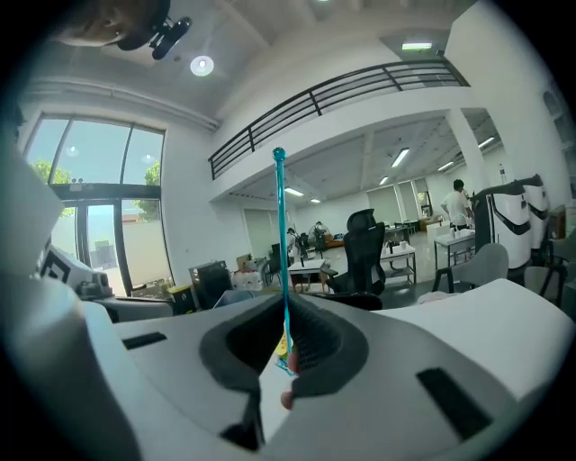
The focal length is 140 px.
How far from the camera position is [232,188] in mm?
2896

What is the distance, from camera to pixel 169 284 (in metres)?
2.270

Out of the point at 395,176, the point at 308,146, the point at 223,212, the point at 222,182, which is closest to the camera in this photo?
the point at 308,146

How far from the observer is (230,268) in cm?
347.4

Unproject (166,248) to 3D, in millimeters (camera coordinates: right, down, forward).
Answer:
(-2602, 417, 2313)

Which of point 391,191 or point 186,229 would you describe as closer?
point 186,229

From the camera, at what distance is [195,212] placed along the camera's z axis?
2.891 metres

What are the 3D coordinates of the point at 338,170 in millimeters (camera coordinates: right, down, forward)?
(1419, -1617, 3491)

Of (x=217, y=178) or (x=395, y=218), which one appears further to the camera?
(x=395, y=218)

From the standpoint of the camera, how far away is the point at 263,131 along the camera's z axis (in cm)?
244.3

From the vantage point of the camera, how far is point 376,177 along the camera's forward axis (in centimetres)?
443.3

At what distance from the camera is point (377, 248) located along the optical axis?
3.533 ft

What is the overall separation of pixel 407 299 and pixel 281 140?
3.081 meters

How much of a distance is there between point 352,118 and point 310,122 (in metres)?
0.655

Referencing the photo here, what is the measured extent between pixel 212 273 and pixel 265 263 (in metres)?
1.763

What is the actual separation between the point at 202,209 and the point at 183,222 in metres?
0.621

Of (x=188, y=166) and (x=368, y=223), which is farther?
(x=188, y=166)

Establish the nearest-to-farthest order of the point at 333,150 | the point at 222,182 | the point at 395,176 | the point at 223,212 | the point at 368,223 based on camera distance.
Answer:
1. the point at 368,223
2. the point at 333,150
3. the point at 222,182
4. the point at 223,212
5. the point at 395,176

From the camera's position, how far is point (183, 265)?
7.998 ft

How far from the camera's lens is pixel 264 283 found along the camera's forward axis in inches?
135.06

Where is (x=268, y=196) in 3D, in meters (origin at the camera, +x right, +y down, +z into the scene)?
(-0.711, -1.174, 4.895)

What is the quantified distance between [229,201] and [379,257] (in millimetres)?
3902

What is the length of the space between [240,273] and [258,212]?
8.295ft
